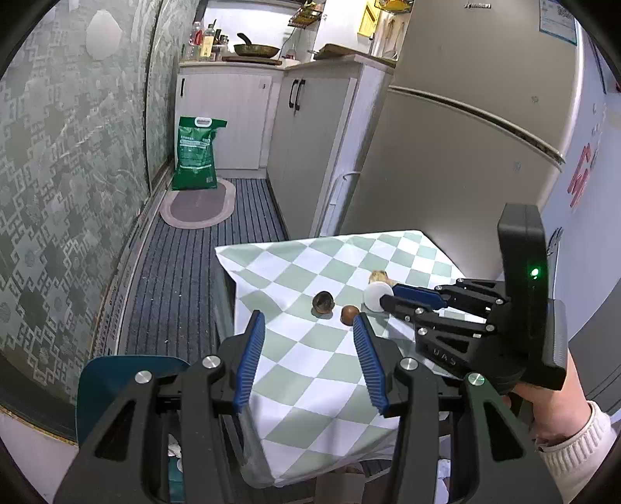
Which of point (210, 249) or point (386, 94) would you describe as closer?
point (386, 94)

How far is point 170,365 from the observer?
0.295m

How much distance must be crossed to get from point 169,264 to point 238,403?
2.849 ft

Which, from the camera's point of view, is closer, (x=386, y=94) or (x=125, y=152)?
(x=386, y=94)

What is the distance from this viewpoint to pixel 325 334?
0.662 ft

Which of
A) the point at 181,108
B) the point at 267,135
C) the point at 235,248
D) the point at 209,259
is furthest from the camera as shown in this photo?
the point at 267,135

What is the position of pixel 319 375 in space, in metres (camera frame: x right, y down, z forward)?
(0.008, 0.088, 0.161)

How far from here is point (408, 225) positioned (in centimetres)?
41.3

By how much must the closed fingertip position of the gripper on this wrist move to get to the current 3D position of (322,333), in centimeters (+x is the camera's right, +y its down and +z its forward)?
(1.3, 3.3, 7.2)

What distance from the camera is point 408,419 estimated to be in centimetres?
5.1

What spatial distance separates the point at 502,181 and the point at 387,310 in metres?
0.233

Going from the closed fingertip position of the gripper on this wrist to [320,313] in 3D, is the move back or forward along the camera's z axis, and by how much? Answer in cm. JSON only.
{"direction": "forward", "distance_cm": 9.1}

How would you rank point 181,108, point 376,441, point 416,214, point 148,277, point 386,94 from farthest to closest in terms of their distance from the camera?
point 181,108
point 148,277
point 386,94
point 416,214
point 376,441

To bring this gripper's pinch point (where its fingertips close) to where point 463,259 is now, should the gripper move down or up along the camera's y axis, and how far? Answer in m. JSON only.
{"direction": "up", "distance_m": 0.031}

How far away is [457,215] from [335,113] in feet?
1.333

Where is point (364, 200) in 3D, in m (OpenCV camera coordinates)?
(0.135, -0.137, 0.558)

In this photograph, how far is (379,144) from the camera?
477 millimetres

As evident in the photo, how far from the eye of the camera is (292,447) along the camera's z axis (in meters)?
0.120

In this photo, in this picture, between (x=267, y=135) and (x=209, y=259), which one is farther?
(x=267, y=135)

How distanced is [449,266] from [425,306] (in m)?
0.165

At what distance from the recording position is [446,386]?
0.219 feet

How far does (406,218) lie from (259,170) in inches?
47.52

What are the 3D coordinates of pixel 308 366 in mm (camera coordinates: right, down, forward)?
(0, 84, 167)

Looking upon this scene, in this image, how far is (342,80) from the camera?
0.470 metres

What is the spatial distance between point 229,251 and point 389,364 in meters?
0.198

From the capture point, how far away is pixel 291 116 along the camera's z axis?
88.6 centimetres

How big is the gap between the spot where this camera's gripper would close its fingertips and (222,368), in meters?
0.064
